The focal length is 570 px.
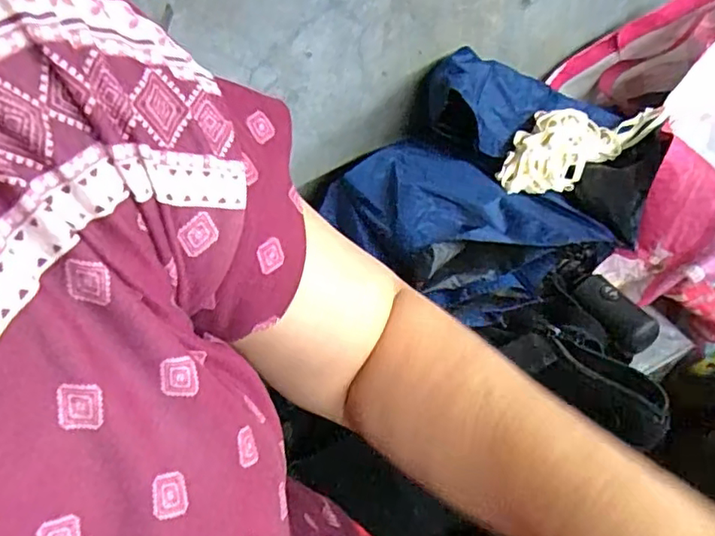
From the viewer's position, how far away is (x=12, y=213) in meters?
0.162

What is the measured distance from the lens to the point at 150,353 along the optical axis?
186 millimetres

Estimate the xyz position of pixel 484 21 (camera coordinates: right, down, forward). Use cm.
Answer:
(12.0, -23.2, 52.9)

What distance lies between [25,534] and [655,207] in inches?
17.31

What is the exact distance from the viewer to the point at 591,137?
501mm

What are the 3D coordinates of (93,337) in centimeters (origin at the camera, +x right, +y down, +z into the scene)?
(-8.0, 2.1, 17.7)

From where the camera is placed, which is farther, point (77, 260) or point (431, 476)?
point (431, 476)

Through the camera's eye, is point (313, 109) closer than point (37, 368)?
No

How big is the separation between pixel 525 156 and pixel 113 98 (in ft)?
1.243

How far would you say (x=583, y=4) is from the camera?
1.859ft

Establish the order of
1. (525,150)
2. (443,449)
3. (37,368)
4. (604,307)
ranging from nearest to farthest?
(37,368) < (443,449) < (604,307) < (525,150)

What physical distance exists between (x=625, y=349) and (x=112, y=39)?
0.381 m

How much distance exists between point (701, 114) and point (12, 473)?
0.578m

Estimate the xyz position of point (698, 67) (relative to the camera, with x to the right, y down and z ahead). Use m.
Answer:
(0.308, -0.182, 0.503)

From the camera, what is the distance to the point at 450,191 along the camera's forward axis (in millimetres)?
459

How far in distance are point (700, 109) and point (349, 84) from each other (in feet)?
1.068

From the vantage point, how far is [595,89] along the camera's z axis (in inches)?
24.60

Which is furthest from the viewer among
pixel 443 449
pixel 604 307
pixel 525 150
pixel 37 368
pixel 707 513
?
pixel 525 150

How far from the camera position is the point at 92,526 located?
0.181 metres

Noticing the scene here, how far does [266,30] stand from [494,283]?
265 mm

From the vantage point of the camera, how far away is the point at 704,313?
0.414 m

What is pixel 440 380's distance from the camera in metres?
0.263

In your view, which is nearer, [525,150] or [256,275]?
[256,275]
